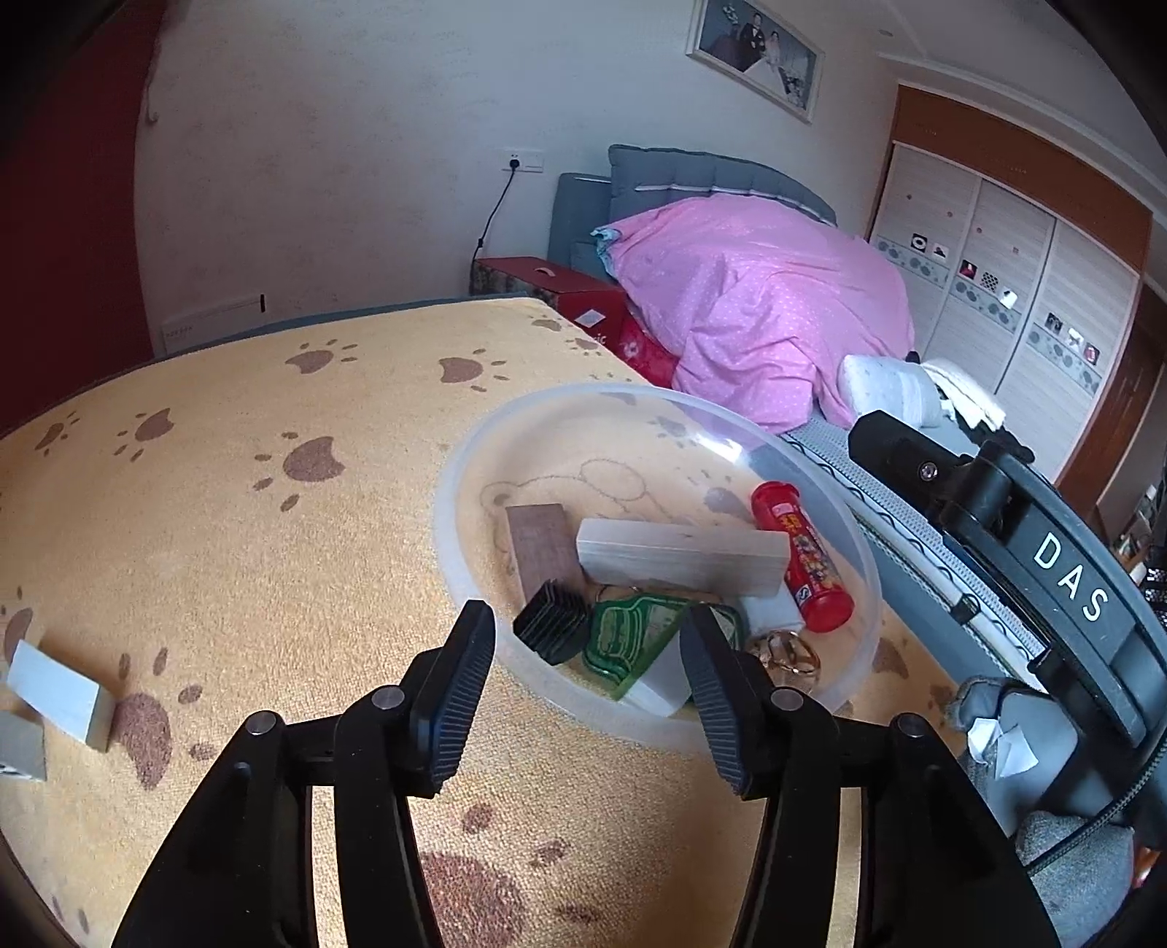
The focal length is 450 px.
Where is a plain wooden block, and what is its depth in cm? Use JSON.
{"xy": [727, 561], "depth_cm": 17.5}
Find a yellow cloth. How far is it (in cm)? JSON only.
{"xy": [216, 524], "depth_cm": 17.6}
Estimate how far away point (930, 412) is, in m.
1.193
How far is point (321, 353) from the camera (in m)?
0.315
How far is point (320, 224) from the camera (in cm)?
105.9
